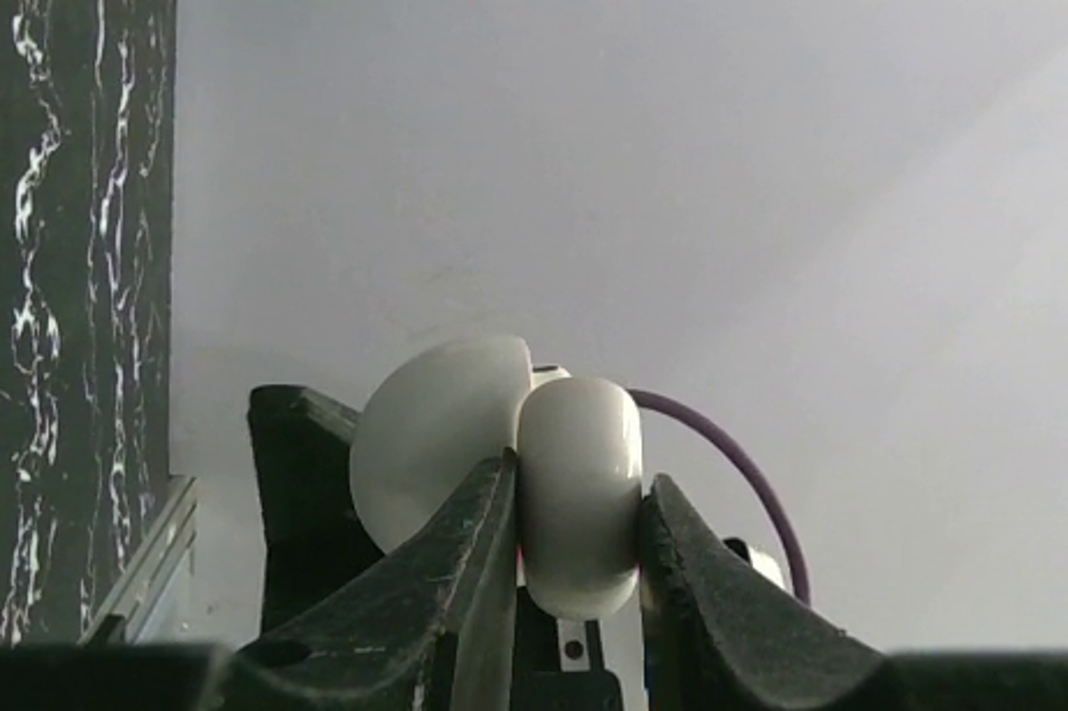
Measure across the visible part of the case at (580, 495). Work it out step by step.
Actual size ≈ 3.9 cm
Edges: (580, 376), (580, 619)
Apparent size = 619 - 376 = 243 px
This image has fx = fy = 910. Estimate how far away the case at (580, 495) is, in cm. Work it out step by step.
Depth = focal length · actual size / apparent size = 910 · 3.9 / 243 = 14.6 cm
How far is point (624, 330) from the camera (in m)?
0.763
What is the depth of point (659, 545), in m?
0.115
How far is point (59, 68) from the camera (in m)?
0.423
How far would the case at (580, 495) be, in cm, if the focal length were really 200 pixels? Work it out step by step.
Depth = focal length · actual size / apparent size = 200 · 3.9 / 243 = 3.2 cm
